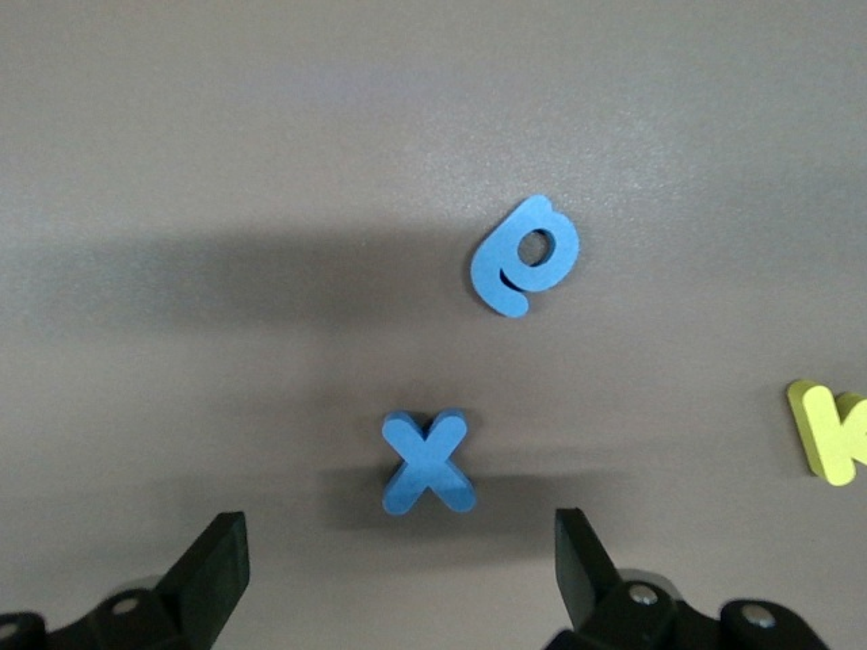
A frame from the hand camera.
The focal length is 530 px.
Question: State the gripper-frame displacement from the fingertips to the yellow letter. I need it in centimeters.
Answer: Right: 12.9 cm, up: 2.9 cm, back: 0.6 cm.

